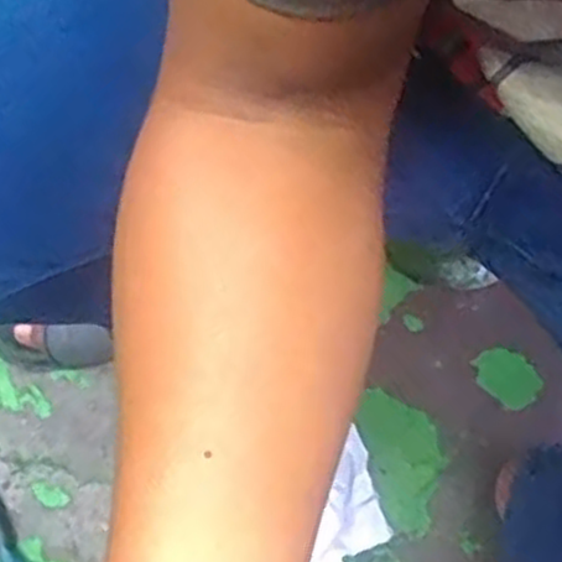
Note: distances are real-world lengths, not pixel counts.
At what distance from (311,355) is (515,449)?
1.738 feet

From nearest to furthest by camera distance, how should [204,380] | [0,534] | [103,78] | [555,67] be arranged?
1. [204,380]
2. [555,67]
3. [103,78]
4. [0,534]

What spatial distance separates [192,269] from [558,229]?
21.0 centimetres

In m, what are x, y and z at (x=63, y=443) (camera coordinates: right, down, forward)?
(-0.199, 0.149, 0.810)

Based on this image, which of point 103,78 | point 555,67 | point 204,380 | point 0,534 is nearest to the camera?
point 204,380

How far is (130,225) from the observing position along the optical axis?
0.339m

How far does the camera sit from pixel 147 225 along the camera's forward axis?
33.3cm

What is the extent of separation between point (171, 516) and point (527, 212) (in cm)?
24.4

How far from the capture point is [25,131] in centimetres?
40.7

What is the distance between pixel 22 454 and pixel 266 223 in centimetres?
56.6

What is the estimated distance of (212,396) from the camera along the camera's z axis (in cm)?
31.0

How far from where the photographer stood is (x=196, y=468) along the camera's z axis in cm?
30.7

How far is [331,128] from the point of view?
332 mm

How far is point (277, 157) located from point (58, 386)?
21.95 inches

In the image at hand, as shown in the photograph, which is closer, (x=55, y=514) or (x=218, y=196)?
(x=218, y=196)

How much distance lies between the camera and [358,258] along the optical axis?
0.341 m

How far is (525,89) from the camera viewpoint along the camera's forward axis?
1.202 feet

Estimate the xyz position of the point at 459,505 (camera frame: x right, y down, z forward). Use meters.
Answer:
(0.151, 0.191, 0.793)

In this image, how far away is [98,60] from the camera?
421mm

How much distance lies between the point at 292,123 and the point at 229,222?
4.3 centimetres

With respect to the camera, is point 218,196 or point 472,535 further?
point 472,535

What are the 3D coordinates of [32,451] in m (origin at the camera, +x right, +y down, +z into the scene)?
(-0.226, 0.155, 0.805)

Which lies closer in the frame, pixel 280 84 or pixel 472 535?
pixel 280 84
